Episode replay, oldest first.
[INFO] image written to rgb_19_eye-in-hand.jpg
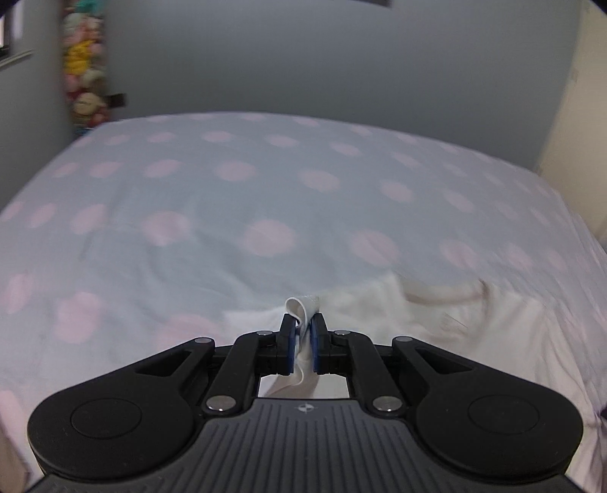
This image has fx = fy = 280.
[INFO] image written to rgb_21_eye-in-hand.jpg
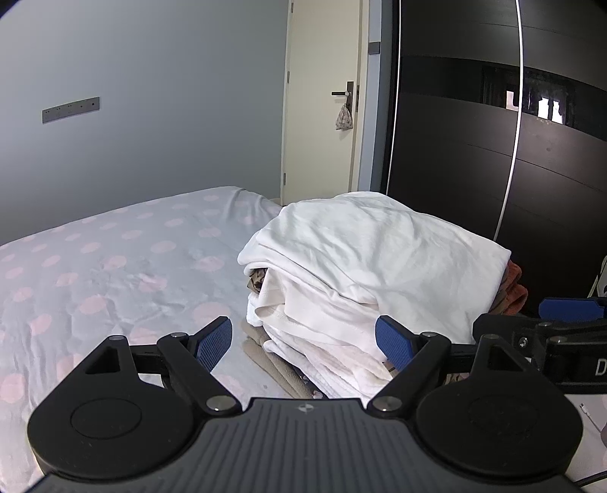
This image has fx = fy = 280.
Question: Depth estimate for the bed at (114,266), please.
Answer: Roughly 23.3 inches.

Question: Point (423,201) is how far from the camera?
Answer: Looks like 67.6 inches.

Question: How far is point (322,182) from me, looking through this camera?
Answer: Its depth is about 91.0 inches.

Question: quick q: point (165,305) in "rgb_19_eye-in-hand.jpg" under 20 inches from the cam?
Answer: Yes

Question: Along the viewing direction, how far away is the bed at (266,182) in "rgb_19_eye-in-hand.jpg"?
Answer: 18.0 inches from the camera.

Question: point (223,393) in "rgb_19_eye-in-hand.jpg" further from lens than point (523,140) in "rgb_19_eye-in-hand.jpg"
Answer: No

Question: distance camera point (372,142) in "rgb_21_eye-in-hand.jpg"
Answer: About 71.5 inches.

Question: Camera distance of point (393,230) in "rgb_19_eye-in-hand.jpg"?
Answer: Roughly 16.2 inches.

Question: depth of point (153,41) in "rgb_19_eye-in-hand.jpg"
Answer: About 41.1 inches.

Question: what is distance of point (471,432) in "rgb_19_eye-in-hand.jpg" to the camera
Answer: Roughly 1.7 inches.

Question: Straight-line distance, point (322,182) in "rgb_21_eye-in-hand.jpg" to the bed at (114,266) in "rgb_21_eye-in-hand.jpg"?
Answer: 76.1 inches

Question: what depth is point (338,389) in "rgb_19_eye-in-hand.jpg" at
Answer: Around 8.8 inches.

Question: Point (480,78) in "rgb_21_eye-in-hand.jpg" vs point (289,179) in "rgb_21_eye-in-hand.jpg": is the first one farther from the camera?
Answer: No

